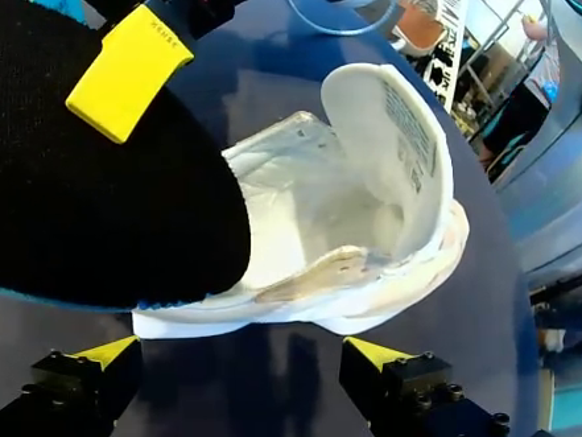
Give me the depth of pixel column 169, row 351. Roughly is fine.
7 inches.
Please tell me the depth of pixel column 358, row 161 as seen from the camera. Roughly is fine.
6 inches.
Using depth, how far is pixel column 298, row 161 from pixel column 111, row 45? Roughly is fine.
5 inches.
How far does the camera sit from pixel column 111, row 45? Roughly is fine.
2 inches.
